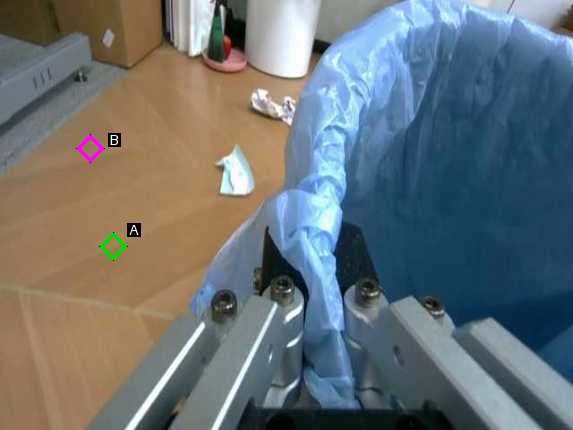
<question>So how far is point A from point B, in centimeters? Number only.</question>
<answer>30.7</answer>
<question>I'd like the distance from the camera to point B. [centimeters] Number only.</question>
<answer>75.1</answer>
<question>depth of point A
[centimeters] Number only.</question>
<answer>56.8</answer>
